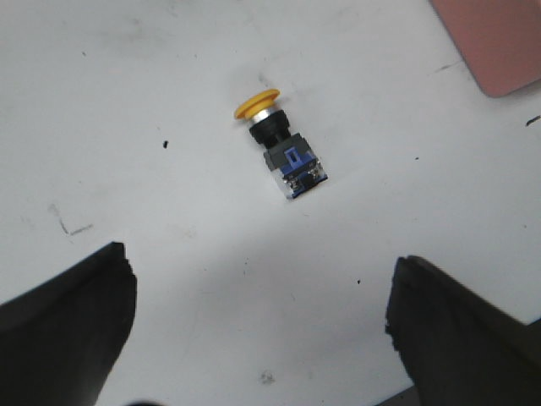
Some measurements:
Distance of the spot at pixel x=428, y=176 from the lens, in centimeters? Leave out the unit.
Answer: 32.2
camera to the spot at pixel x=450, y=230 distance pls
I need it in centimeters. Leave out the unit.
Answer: 31.6
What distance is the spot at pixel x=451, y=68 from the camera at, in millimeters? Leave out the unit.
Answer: 337
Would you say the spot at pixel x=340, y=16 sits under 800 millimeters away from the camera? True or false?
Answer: true
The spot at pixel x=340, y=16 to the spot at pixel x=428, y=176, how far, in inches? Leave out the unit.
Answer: 5.8
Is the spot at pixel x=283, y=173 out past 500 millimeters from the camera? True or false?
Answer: false
